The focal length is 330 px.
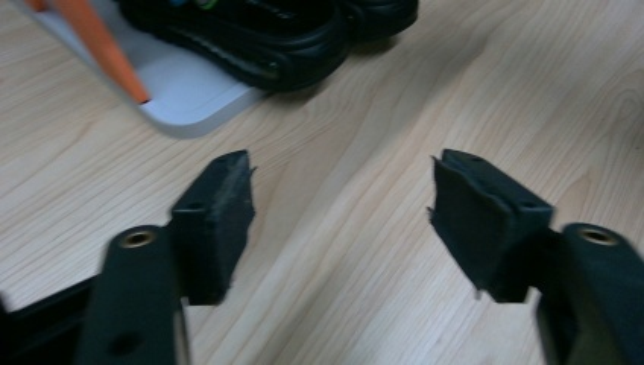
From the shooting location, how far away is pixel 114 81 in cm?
18.4

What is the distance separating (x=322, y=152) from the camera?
19.3cm

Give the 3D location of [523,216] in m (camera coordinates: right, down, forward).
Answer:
(0.043, 0.007, 0.070)

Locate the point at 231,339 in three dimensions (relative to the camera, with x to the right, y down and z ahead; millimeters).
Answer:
(-38, 66, 137)

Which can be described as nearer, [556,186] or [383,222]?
[383,222]

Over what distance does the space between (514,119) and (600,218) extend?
0.081 m

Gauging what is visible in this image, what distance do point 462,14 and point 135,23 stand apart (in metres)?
0.264

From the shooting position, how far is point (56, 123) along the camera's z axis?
182 millimetres

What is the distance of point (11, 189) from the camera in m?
0.160

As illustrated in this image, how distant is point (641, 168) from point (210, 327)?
28.3 cm

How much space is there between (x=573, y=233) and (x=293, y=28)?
166 mm

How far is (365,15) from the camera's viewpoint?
8.38 inches

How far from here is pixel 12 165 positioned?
0.166 metres

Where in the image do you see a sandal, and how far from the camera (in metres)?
(258,46), 0.179 metres

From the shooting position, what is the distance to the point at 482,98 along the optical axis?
0.236 meters

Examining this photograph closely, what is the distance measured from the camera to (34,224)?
15.2cm

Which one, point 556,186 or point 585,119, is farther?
point 585,119

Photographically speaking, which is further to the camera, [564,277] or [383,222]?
[383,222]
